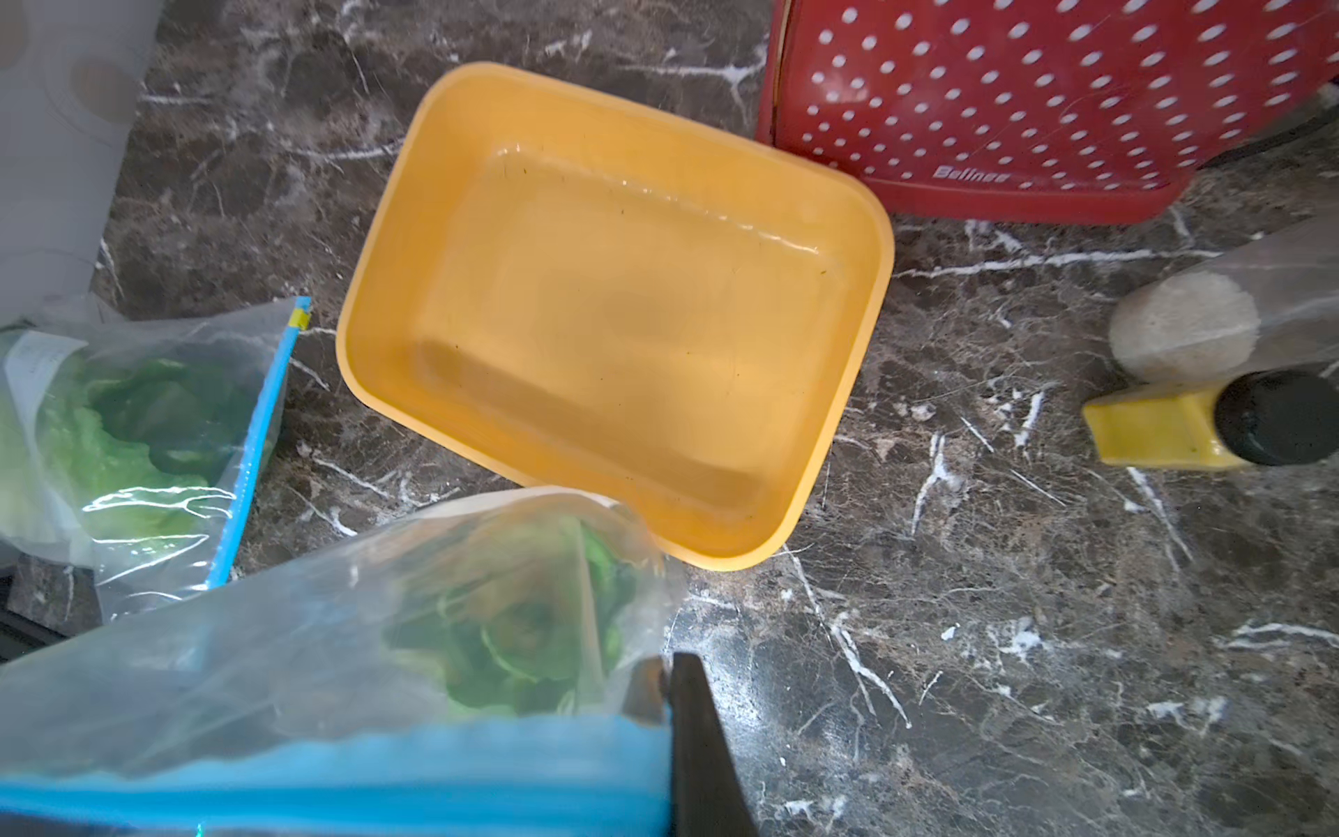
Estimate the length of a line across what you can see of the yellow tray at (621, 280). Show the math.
Real size ~ 35.1 cm
Edges: (374, 219), (846, 398)
Size in pixels = sqrt((846 - 374)**2 + (398 - 219)**2) = 505 px
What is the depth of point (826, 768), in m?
0.341
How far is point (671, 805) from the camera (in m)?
0.062
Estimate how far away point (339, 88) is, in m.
0.443
